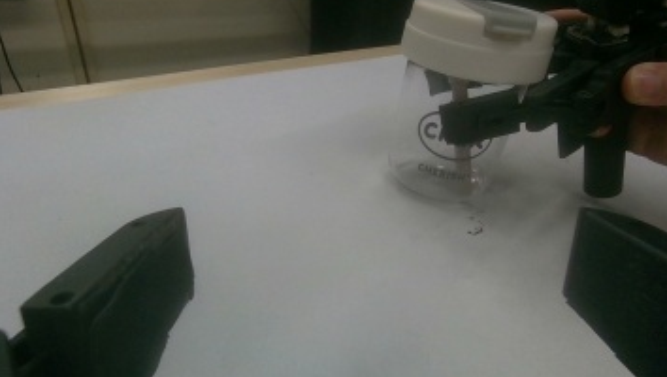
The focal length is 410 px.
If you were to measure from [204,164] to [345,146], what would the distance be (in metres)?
0.11

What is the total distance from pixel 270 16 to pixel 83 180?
1602 mm

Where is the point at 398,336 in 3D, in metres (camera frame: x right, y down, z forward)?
(0.029, 0.065, 0.179)

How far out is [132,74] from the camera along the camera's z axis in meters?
1.44

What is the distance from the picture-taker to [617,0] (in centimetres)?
20.2

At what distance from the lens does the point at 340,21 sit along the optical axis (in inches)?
63.47

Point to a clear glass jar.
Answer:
[421, 164]

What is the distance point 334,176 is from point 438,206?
0.07 meters

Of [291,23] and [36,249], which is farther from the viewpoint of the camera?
[291,23]

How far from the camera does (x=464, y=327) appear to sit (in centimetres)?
18.7

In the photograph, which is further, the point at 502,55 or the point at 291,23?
the point at 291,23

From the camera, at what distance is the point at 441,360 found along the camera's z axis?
17.1 cm

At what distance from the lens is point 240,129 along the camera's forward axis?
339mm

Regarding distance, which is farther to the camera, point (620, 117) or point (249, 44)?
point (249, 44)

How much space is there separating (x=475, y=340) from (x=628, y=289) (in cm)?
11.7

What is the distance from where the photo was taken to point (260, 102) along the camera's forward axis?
389 mm

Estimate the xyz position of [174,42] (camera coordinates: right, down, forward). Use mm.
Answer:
(-571, -524, 1480)

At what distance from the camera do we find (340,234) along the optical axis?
0.23 metres
